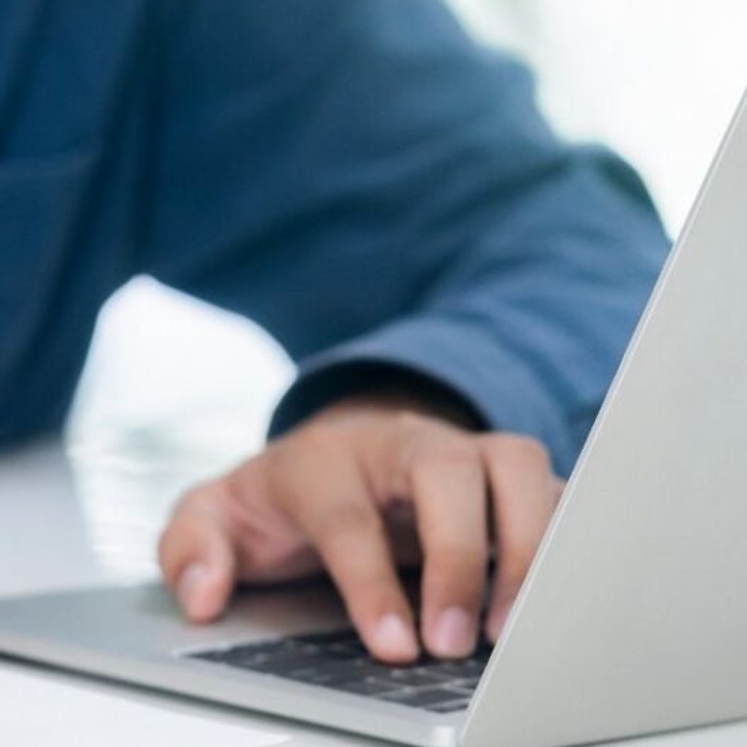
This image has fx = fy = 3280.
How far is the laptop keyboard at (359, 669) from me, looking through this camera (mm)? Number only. 786
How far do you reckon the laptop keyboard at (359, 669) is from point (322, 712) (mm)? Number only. 37
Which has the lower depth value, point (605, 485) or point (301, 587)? point (605, 485)
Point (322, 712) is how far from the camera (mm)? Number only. 752
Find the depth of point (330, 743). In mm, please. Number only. 745
